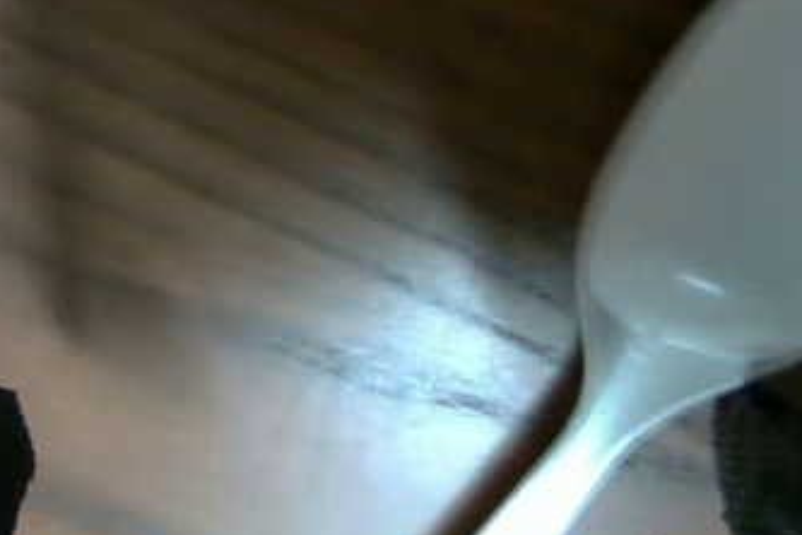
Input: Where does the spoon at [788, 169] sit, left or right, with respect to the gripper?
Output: Right
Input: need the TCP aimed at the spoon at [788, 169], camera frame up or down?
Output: Up
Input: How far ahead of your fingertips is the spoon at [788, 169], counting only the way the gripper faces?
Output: 0.2 inches
